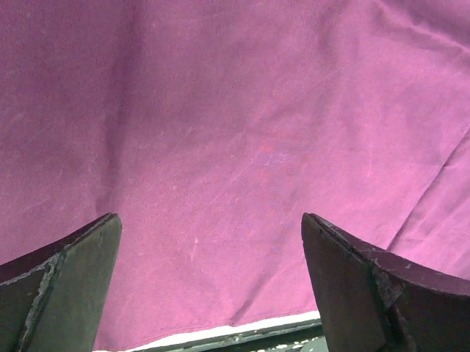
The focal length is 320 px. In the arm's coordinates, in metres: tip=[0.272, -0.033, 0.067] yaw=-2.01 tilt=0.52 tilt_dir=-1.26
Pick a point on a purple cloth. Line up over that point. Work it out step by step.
Purple cloth: pixel (209, 117)
Where the gripper would land: (175, 168)
Error right in the picture ≈ 0.022 m
Error up in the picture ≈ 0.029 m
Picture right, in the arm's axes = (cos(yaw), sin(yaw)) = (cos(-2.01), sin(-2.01)) = (-0.425, -0.905)
Picture up, in the arm's axes = (-sin(yaw), cos(yaw)) = (0.905, -0.425)
Move = error right × picture right + error up × picture up = 0.022 × (-0.425, -0.905) + 0.029 × (0.905, -0.425) = (0.017, -0.032) m
Target = tip + move = (0.272, -0.033) + (0.017, -0.032) = (0.289, -0.065) m
Length of the move = √(0.017² + (-0.032)²) = 0.036 m
Lined up before moving (within 0.02 m)? 0.036 ≥ 0.02, so no
